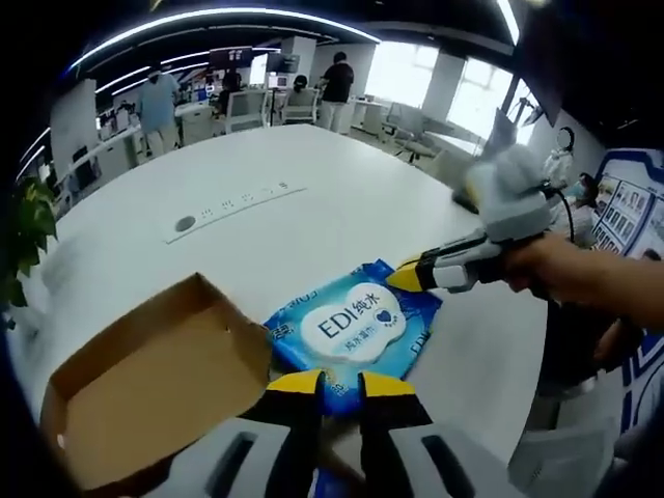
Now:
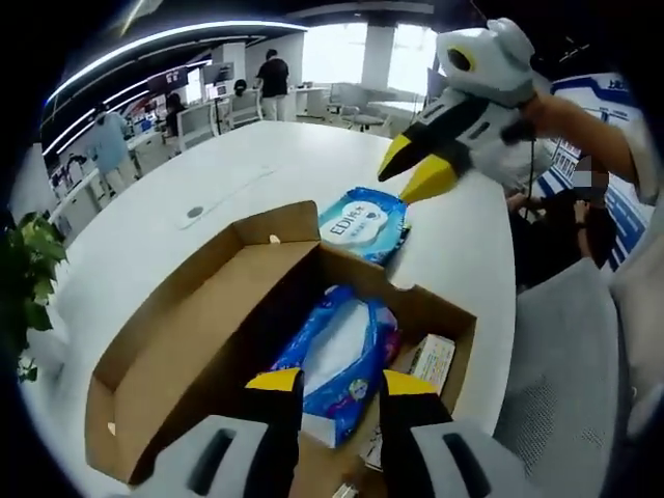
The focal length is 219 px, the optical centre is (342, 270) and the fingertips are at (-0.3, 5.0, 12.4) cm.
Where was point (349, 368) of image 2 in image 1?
out of view
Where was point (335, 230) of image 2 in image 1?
[326, 328]
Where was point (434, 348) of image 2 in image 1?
out of view
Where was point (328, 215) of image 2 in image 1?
[326, 295]
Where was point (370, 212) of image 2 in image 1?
[385, 309]
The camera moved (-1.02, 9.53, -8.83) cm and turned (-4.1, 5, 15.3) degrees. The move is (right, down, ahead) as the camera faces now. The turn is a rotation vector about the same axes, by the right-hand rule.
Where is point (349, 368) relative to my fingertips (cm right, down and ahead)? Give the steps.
Match in image 1: out of view, so can't triangulate
Estimated depth ≈ 15.3 cm
Right of the camera ≈ 0.5 cm
Down from the camera ≈ 7.4 cm
From the fingertips = (right, down, depth) - fingertips = (0.5, 7.4, 15.3) - (-0.3, 5.0, 12.4) = (0.8, 2.4, 2.9) cm
Between the fingers? no
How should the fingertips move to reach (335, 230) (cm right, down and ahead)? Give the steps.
Match in image 1: (326, 328)
Lens distortion: small
With the camera's turn undone = (326, 328) rotated by (4.1, -5, -15.3) degrees = (321, 317)
Disparity in y = 317 - 230 = 87 px
Pixels from centre = 317 - 270 = 47 px
Depth = (focal length · move down - pixels from centre · move ahead) / disparity = (219 · 9.53 - 47 · (-8.83)) / 87 = (2087.07 - (-415.01)) / 87 = 2502.08 / 87 = 28.8 cm
Right of the camera = (x - centre x) · depth / focal length = (335 - 342) · 28.8 / 219 = -0.9 cm
Down from the camera = (y - centre y) · depth / focal length = (230 - 270) · 28.8 / 219 = -5.3 cm
From the fingertips = (right, down, depth) - fingertips = (-0.9, -5.3, 28.8) - (-0.3, 5.0, 12.4) = (-0.6, -10.3, 16.4) cm
Between the fingers? no
